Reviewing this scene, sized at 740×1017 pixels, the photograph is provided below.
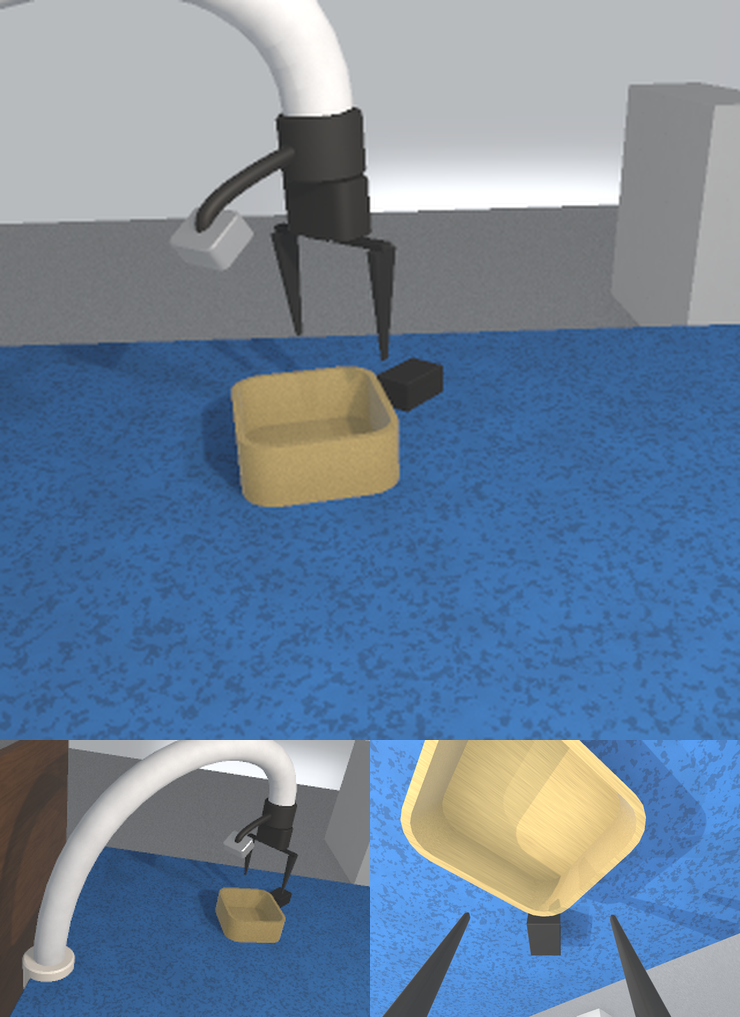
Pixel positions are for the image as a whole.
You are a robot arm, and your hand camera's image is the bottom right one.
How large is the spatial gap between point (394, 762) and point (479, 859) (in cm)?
10.1

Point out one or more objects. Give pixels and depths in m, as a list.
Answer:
- block (544, 935): 0.246 m
- bin (521, 818): 0.195 m

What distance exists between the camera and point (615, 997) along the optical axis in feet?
6.14

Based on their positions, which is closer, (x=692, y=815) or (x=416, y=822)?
(x=416, y=822)

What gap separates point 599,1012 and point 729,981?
1.10 metres

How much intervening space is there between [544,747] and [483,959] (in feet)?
0.98

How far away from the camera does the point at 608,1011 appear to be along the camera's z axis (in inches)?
80.03

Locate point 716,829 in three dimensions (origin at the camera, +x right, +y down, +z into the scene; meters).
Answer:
(0.154, -0.047, 0.201)

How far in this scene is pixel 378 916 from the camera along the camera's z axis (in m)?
0.28

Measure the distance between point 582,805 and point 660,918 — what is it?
7.14 inches

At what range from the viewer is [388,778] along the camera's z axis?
7.07 inches

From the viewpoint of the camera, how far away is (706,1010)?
2.00 meters

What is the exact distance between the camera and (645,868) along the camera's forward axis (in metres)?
0.23

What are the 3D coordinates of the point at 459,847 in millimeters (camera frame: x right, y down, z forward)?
(-85, -27, 187)

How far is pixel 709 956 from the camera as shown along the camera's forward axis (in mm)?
1515

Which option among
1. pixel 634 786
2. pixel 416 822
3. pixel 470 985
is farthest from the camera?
pixel 470 985

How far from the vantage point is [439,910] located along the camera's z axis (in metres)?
0.27
